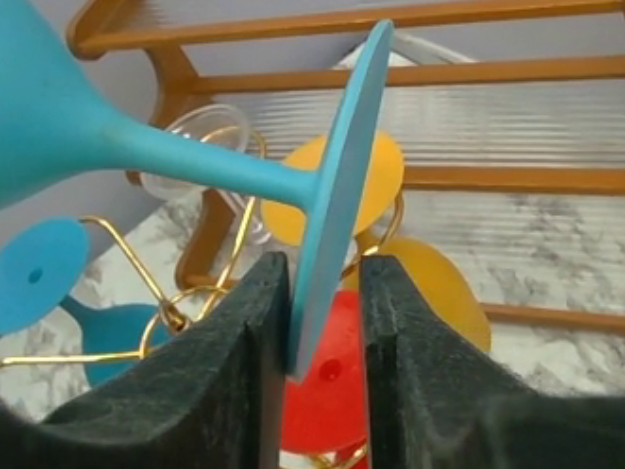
What is the distance between the camera and point (x=469, y=229)?
1: 75.4 centimetres
2: 107.6 centimetres
3: 52.9 centimetres
4: 153.4 centimetres
1
What is the distance between the camera and point (x=618, y=362)?
1: 120.9 centimetres
2: 31.2 centimetres
3: 61.4 centimetres
3
What is the distance between the camera and point (x=138, y=144)?
1: 15.9 centimetres
2: 31.1 centimetres
1
